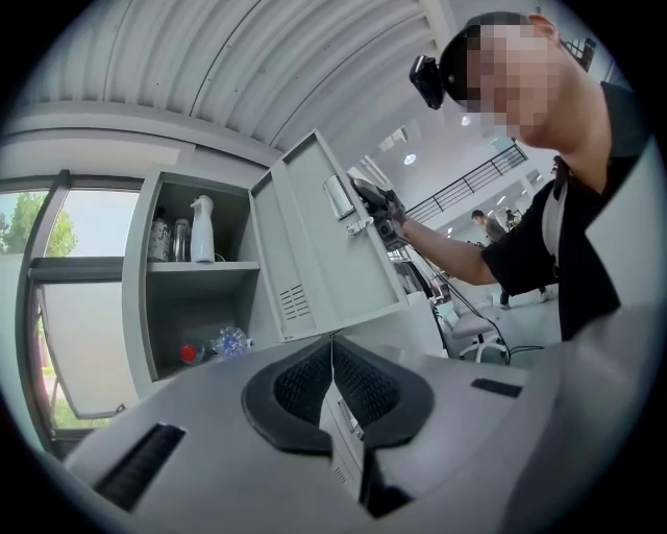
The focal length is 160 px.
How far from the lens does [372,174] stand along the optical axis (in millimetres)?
5123

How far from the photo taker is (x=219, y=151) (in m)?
0.929

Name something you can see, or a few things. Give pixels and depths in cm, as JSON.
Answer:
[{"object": "door", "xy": [313, 249], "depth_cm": 29.9}]

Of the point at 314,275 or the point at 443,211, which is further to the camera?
the point at 443,211

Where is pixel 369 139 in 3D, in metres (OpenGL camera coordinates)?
(0.341, 1.176, -1.230)

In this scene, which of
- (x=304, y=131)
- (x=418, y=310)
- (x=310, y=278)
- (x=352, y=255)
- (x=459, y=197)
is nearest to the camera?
(x=352, y=255)

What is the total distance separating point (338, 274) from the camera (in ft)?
0.898

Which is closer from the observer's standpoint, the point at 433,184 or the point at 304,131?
the point at 304,131

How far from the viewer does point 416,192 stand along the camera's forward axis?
6030mm

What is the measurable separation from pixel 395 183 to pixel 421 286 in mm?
5750

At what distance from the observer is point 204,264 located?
0.296m

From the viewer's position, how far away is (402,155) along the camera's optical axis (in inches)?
194.78

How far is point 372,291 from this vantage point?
0.798 feet

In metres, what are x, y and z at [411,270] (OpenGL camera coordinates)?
(1.227, -0.098, -2.327)

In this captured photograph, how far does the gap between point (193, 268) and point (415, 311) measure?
1.106m

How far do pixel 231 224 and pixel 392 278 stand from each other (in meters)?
0.565

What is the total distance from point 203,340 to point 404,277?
247.4 centimetres

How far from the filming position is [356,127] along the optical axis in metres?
1.218
